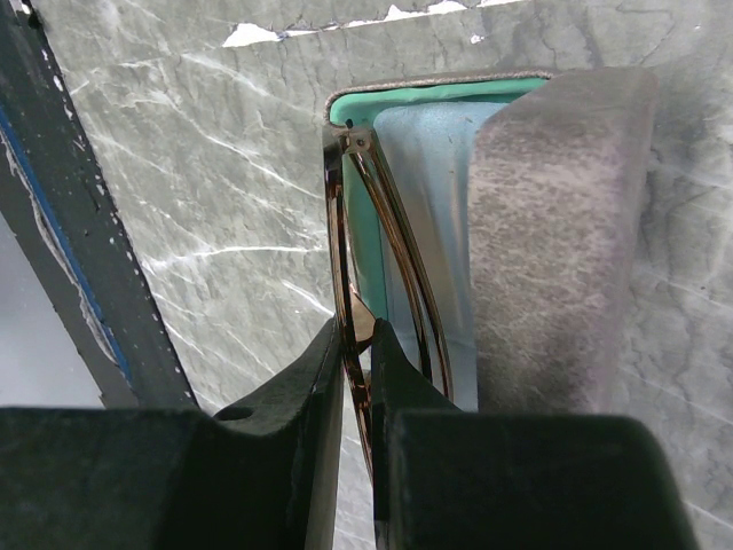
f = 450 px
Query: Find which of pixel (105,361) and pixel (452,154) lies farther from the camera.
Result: Pixel (105,361)
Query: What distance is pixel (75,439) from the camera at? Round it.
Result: 0.03 m
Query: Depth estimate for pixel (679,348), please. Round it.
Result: 0.14 m
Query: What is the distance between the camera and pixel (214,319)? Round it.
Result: 0.24 m
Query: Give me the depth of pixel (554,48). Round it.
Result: 0.11 m
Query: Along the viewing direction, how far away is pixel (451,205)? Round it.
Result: 0.15 m
